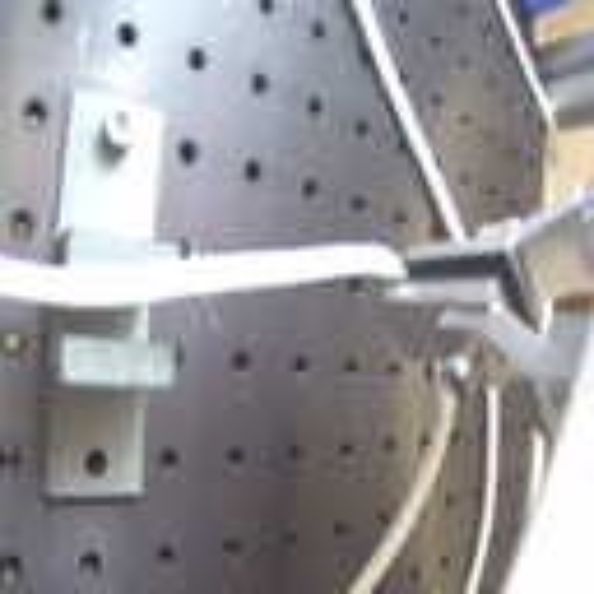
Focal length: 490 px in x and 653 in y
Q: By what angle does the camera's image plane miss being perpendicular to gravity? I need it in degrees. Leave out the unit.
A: 36
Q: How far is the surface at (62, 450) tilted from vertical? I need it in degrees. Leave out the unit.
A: 88
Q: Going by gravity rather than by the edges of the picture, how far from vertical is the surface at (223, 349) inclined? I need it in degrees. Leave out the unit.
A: 90
